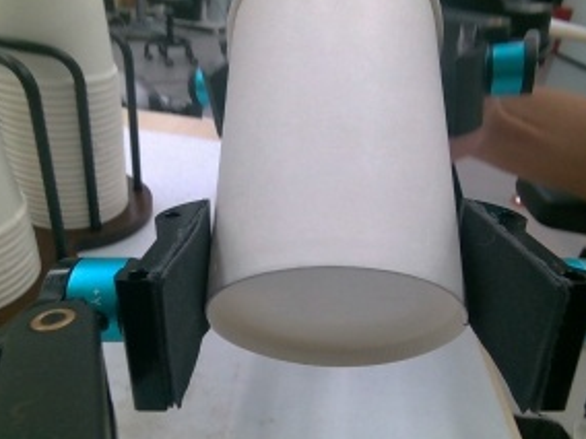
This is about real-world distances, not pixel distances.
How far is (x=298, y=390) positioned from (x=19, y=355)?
0.184 m

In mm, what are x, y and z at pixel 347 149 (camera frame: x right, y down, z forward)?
(11, -14, 89)

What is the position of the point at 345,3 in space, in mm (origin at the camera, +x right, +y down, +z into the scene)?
(12, -50, 103)

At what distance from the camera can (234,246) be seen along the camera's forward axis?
0.297ft

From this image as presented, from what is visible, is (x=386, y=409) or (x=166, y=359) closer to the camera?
(x=166, y=359)

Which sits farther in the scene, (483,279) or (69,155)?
(69,155)

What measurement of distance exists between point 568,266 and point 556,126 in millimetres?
298

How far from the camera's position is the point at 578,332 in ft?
0.241

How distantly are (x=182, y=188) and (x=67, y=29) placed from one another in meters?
0.173

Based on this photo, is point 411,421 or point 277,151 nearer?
point 277,151

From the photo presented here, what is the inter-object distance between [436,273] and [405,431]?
159 millimetres

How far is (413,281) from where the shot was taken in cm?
8.5

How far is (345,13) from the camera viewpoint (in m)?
0.101

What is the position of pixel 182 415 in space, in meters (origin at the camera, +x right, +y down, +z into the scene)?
(-0.052, 0.092, 0.207)

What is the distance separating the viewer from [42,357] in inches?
2.39

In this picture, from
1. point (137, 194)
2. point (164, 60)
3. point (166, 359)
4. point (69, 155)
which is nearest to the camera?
point (166, 359)

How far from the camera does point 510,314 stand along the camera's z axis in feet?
0.276

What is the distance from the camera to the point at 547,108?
12.77 inches

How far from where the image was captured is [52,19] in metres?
0.243

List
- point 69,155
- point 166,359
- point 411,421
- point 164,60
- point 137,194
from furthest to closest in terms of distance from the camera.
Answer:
point 164,60 → point 137,194 → point 69,155 → point 411,421 → point 166,359

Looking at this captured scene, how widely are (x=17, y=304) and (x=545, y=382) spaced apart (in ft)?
0.814

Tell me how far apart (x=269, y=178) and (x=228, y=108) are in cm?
3.6

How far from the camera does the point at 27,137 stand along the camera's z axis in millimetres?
263
